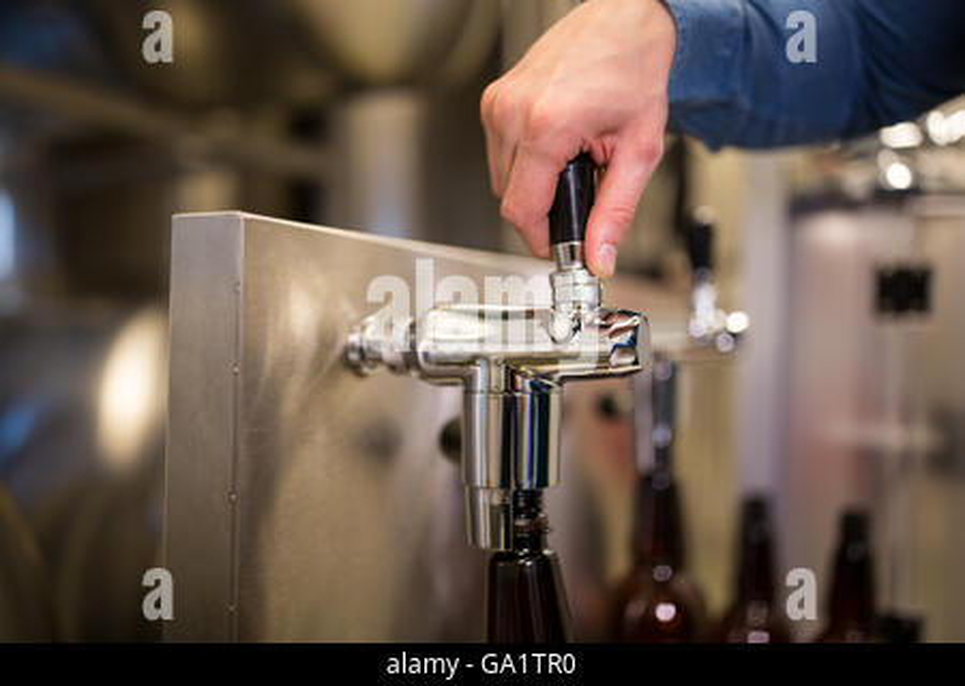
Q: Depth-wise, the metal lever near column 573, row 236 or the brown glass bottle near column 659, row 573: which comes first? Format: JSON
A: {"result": "metal lever"}
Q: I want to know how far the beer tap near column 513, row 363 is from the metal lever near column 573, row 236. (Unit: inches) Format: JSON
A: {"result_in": 2.9}
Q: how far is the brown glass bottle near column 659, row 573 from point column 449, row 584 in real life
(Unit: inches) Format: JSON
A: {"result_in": 9.2}
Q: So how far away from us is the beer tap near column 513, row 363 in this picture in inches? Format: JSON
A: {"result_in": 25.1}
